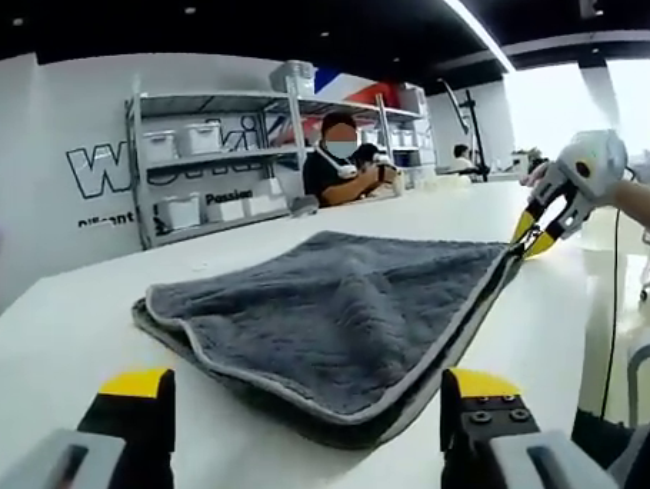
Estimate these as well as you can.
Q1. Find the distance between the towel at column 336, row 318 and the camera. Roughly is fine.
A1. 22 cm

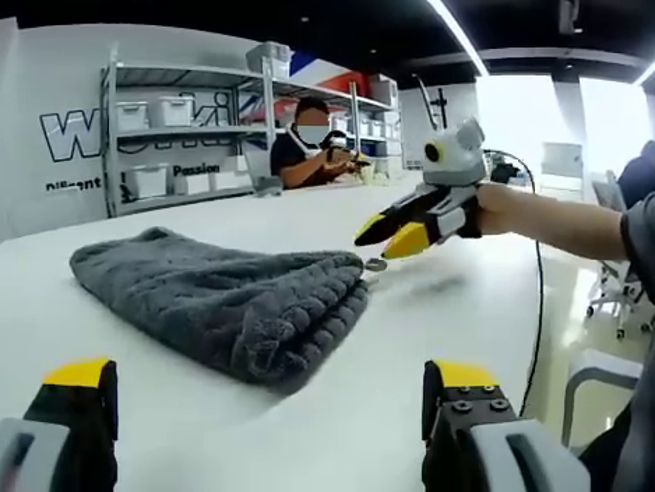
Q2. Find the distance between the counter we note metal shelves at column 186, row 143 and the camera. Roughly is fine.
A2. 292 cm

